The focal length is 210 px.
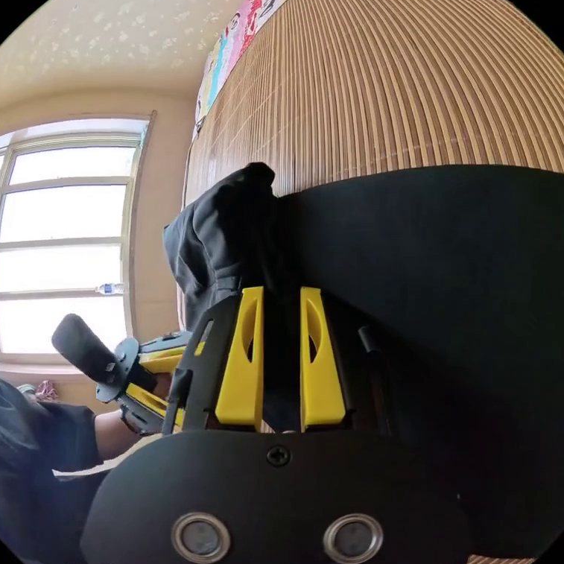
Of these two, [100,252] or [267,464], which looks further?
[100,252]

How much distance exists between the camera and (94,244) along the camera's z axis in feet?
4.16

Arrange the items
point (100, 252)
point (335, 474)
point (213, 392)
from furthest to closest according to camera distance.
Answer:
1. point (100, 252)
2. point (213, 392)
3. point (335, 474)

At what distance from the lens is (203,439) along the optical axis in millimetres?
44

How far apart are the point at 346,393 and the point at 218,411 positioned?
44 mm

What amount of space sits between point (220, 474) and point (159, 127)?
200.6 centimetres

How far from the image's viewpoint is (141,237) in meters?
1.32

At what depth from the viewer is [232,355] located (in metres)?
0.08

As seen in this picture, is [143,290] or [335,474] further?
[143,290]

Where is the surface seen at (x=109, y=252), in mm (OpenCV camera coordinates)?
(-1409, -268, 1362)

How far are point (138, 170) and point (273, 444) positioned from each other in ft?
5.98

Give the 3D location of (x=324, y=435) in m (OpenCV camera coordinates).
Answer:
(0.012, 0.041, 0.046)

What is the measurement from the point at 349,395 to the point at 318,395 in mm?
11

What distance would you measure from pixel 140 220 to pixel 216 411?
5.528ft

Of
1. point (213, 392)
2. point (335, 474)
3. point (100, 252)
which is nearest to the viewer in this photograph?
point (335, 474)

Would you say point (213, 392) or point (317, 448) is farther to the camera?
point (213, 392)

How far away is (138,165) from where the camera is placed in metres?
1.21

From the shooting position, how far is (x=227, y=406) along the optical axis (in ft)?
0.20

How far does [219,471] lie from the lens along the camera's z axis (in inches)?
1.44

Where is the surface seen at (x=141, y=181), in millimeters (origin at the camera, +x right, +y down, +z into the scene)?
(-1042, -766, 1253)

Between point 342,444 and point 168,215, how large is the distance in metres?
1.70

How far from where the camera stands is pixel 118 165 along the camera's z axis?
4.256ft

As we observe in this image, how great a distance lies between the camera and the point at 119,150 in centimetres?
127.2
